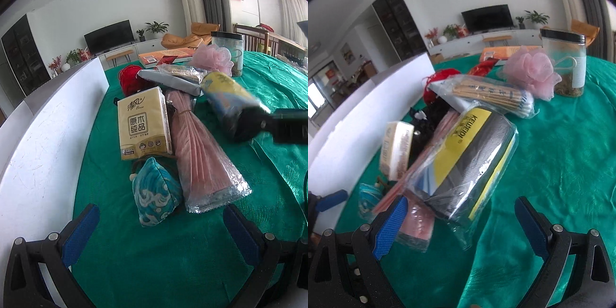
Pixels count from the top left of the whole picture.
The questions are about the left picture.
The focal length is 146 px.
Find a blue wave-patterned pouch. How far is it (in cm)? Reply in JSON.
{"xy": [156, 192], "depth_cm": 10.4}
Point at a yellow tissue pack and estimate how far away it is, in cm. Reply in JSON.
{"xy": [143, 123], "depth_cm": 14.5}
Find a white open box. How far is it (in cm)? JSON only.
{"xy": [40, 147], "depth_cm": 10.6}
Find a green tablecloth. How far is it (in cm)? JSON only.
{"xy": [158, 261], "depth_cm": 10.2}
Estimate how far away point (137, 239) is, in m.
0.116
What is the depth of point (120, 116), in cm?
15.6
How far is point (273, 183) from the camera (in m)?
0.122
